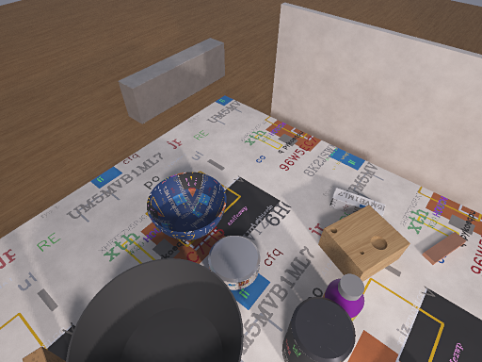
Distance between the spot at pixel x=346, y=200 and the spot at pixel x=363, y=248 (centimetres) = 12
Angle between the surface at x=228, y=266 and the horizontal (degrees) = 0
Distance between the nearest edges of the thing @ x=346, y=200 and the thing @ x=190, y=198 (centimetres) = 21
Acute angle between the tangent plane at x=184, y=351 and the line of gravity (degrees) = 90
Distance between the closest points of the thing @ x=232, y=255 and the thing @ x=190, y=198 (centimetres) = 2
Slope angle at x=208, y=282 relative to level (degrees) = 82
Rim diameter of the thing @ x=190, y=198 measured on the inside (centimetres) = 13
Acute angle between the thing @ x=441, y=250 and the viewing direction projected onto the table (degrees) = 60
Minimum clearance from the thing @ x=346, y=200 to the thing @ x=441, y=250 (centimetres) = 9
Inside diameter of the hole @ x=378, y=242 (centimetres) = 3
